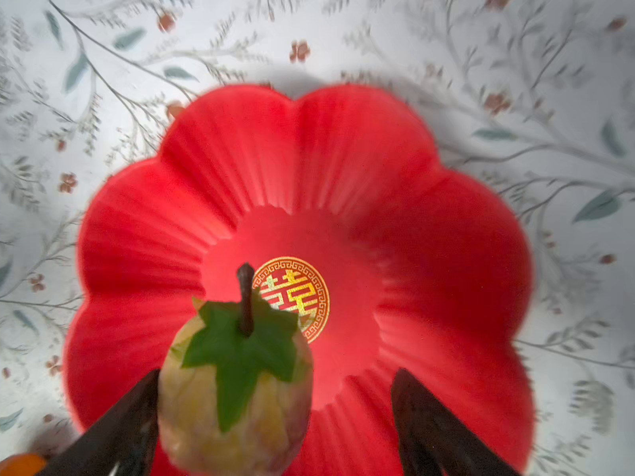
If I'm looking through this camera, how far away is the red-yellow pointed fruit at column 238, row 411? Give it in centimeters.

Approximately 7 centimeters

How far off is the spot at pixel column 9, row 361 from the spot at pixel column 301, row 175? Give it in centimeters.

Approximately 27 centimeters

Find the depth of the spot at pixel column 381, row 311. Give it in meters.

Approximately 0.19 meters

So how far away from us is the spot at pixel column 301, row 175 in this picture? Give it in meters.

Approximately 0.18 meters

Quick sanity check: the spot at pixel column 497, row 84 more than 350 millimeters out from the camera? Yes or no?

No

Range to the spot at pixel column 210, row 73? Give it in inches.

Approximately 8 inches

